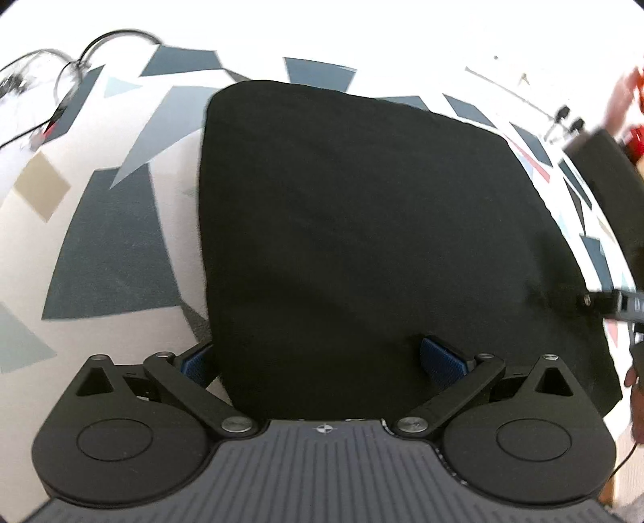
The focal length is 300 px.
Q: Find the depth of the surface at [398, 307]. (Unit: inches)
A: approximately 5.9 inches
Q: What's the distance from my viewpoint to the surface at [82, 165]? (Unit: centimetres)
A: approximately 18.5 centimetres
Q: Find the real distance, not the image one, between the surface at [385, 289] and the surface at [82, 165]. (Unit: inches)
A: approximately 10.4 inches
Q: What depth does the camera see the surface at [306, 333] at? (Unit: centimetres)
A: approximately 12.6 centimetres
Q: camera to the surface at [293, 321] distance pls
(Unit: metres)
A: approximately 0.126 metres
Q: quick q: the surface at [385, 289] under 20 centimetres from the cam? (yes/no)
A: yes
